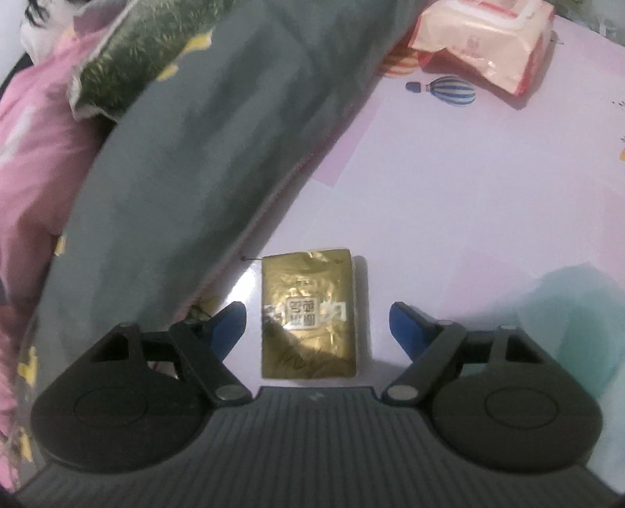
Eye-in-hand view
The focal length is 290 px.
[request] What depth would a depth sensor at the camera report for the gold tissue pack at (x=309, y=330)? In centimetres, please. Number only.
[reply] 15.2
[request] Checking: how far is the pink wipes packet at (x=502, y=39) from my camera right now? In centimetres, please. Number only.
[reply] 15.2
[request] Edge to edge, how wide is the gold tissue pack at (x=309, y=330)? In centimetres, please. Number only.
[reply] 5.1
